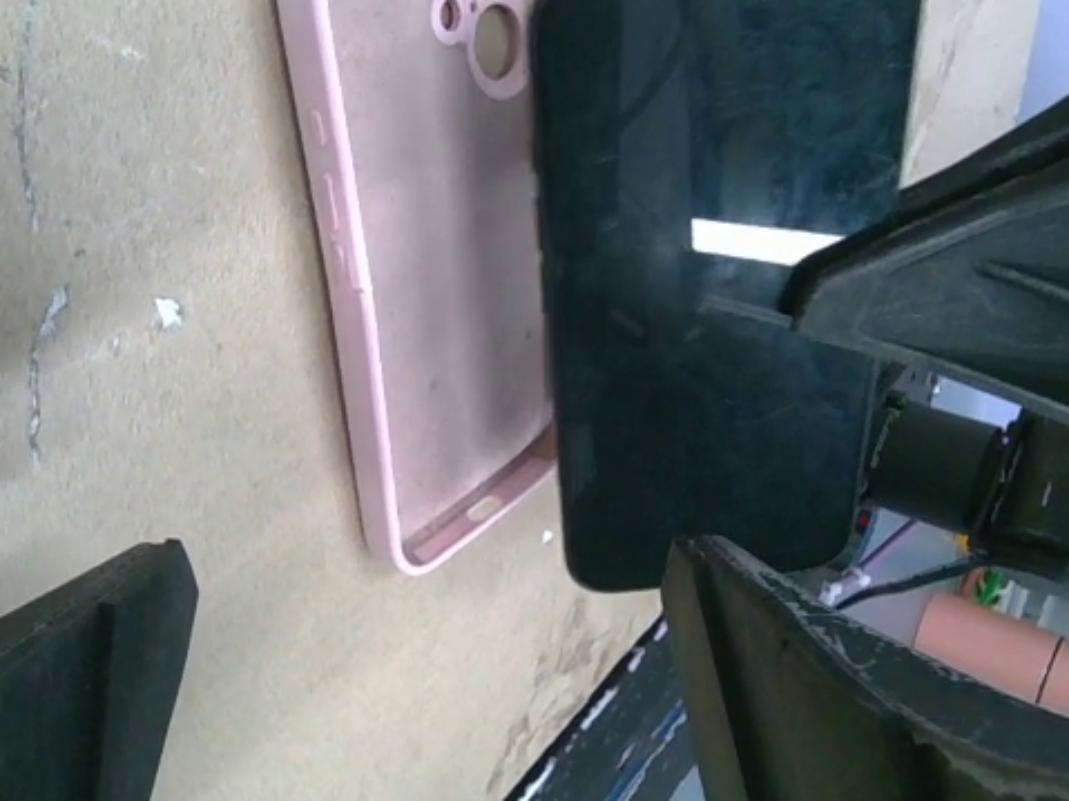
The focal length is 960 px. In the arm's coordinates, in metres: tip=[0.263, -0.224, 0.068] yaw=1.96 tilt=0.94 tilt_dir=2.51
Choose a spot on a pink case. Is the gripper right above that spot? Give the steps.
Pink case: at (411, 121)
Where the gripper would land: (193, 443)
Error right in the picture ≈ 0.058 m
Error up in the picture ≈ 0.056 m
Picture right, in the arm's axes = (cos(yaw), sin(yaw)) = (cos(1.96), sin(1.96)) = (-0.379, 0.925)
Picture up, in the arm's axes = (-sin(yaw), cos(yaw)) = (-0.925, -0.379)
Move = error right × picture right + error up × picture up = 0.058 × (-0.379, 0.925) + 0.056 × (-0.925, -0.379) = (-0.074, 0.032) m
New position = tip + move = (0.263, -0.224) + (-0.074, 0.032) = (0.189, -0.192) m
Distance to move = √((-0.074)² + 0.032²) = 0.081 m
Lined up (within 0.02 m)? 0.081 ≥ 0.02, so no
